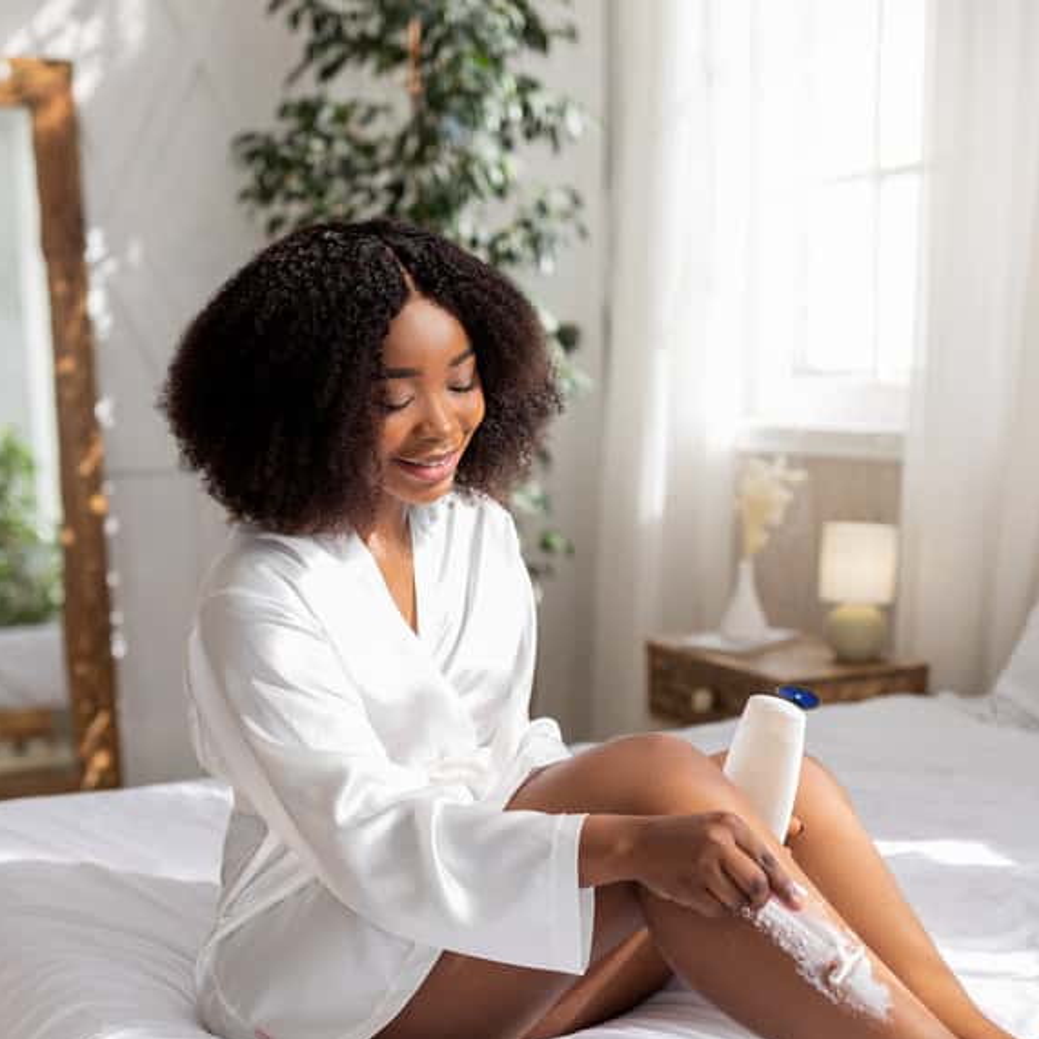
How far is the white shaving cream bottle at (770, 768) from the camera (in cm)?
143.4
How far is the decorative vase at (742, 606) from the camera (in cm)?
347.7
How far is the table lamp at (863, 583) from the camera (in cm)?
325.4
